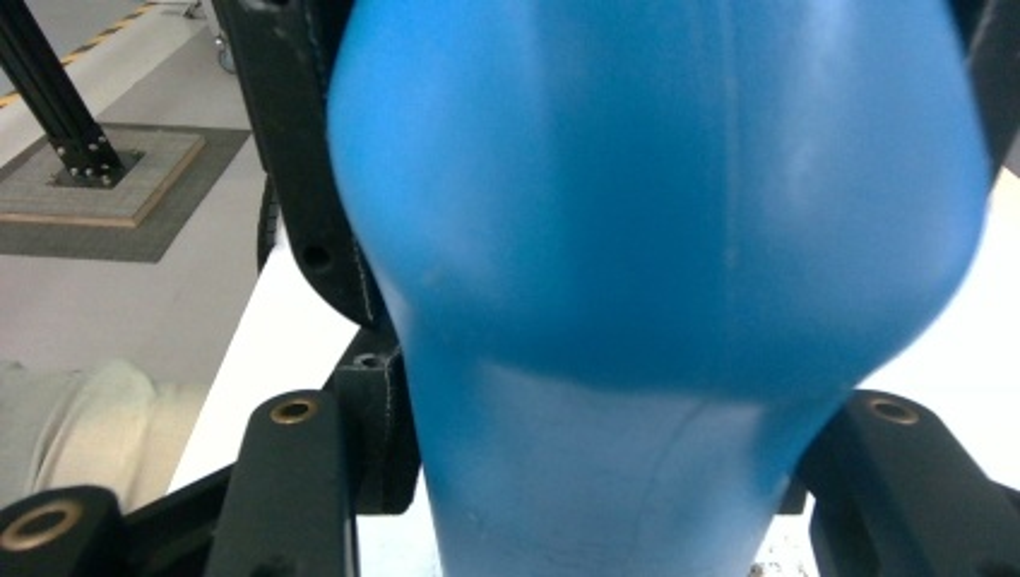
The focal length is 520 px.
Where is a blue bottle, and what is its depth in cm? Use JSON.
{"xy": [665, 186], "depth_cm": 3.9}
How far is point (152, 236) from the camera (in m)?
1.275
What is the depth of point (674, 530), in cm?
6.6
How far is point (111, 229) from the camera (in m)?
1.288
